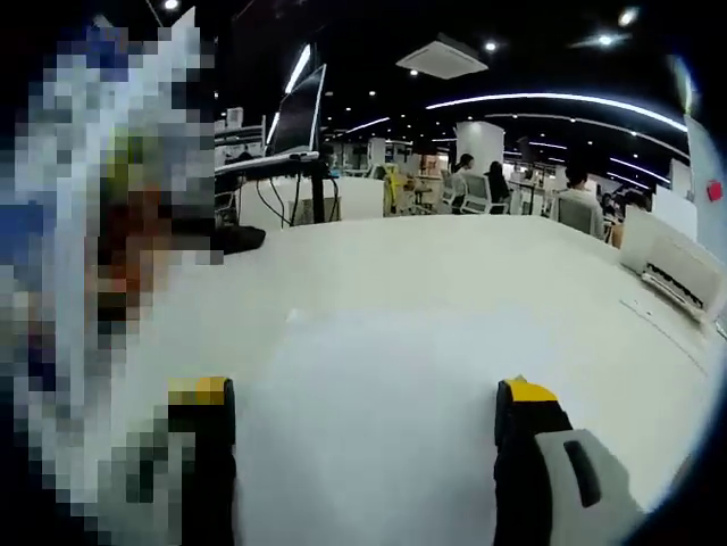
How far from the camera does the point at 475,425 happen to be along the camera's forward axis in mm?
94

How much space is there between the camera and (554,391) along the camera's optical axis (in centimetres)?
10.2

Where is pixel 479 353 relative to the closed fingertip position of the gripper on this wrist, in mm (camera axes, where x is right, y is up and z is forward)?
(67, 3, 15)

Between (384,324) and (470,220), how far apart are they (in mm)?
466

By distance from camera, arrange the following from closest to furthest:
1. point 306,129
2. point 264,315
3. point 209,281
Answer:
point 264,315
point 209,281
point 306,129

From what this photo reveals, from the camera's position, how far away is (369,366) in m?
0.14

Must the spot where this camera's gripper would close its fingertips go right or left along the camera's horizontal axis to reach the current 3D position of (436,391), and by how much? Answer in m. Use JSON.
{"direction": "right", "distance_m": 0.029}

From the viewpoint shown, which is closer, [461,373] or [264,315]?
[461,373]

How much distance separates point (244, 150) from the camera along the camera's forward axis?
11.936ft

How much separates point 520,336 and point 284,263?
0.852 ft

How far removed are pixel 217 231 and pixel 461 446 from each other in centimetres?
38.2

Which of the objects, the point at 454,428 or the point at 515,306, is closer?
the point at 454,428

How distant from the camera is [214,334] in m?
0.15

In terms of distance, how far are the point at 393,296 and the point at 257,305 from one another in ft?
0.40

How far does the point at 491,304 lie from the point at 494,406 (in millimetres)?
115

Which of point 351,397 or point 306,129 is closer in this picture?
point 351,397

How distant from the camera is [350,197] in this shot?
5.940 ft

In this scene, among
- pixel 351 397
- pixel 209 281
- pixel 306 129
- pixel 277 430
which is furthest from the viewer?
pixel 306 129

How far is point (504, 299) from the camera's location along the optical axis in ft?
0.67

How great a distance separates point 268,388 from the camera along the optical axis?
0.382 ft

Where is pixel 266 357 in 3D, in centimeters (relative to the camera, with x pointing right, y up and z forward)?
(-6.3, -5.2, 13.9)

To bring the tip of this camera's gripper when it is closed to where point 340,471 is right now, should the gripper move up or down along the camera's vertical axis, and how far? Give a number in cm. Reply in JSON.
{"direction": "down", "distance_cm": 2.8}

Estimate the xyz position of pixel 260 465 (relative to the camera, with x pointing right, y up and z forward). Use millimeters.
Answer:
(-46, -84, 74)

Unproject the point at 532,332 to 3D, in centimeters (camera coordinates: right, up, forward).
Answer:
(13.7, -4.6, 15.7)

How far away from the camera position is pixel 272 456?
0.260ft

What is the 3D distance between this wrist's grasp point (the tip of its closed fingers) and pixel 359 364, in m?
0.02

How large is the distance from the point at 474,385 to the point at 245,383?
5.25 inches
